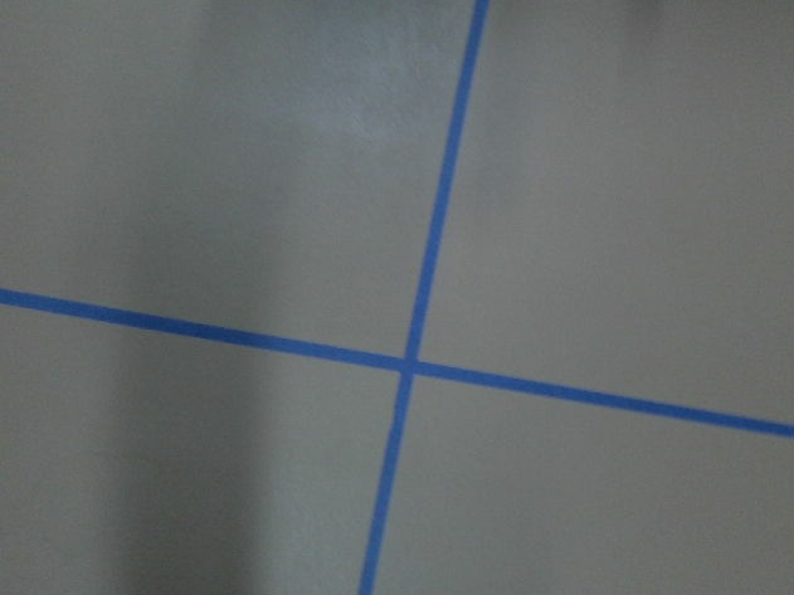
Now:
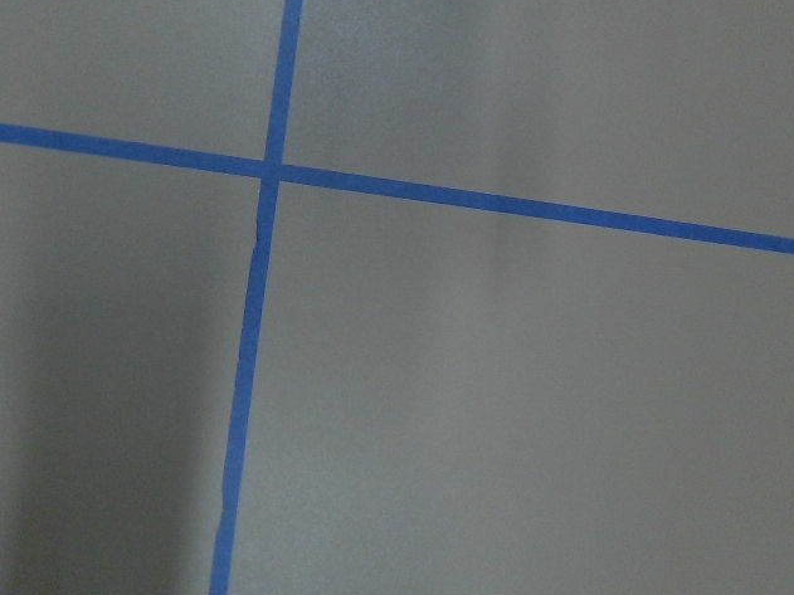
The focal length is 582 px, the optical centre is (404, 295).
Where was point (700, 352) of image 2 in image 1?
[744, 525]
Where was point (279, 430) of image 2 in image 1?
[403, 579]
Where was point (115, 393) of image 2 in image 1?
[276, 544]
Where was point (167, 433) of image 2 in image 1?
[315, 578]
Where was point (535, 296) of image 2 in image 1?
[612, 474]
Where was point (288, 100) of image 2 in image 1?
[425, 310]
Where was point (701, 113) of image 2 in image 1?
[752, 326]
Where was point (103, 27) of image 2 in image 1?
[287, 250]
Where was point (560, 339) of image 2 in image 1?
[631, 510]
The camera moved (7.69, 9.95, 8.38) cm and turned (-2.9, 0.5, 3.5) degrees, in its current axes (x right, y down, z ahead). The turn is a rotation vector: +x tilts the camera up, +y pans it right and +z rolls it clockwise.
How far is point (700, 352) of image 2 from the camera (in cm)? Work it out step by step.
Match in image 1: (744, 525)
Lens distortion: small
With the camera's turn undone = (744, 525) rotated by (2.9, -0.5, -3.5) degrees = (744, 470)
Disparity in y = 470 - 352 = 118 px
Pixels from centre = 470 - 295 = 175 px
Depth = (focal length × move down - pixels from centre × move ahead) / disparity = (582 × 9.95 - 175 × 8.38) / 118 = (5790.9 - 1466.5) / 118 = 4324.4 / 118 = 36.6 cm
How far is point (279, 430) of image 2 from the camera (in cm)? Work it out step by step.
Match in image 1: (403, 579)
Lens distortion: small
With the camera's turn undone = (403, 579) rotated by (2.9, -0.5, -3.5) degrees = (414, 543)
Disparity in x = 414 - 279 = 135 px
Pixels from centre = 414 - 404 = 10 px
Depth = (focal length × move right - pixels from centre × move ahead) / disparity = (582 × 7.69 - 10 × 8.38) / 135 = (4475.58 - 83.8) / 135 = 4391.78 / 135 = 32.5 cm
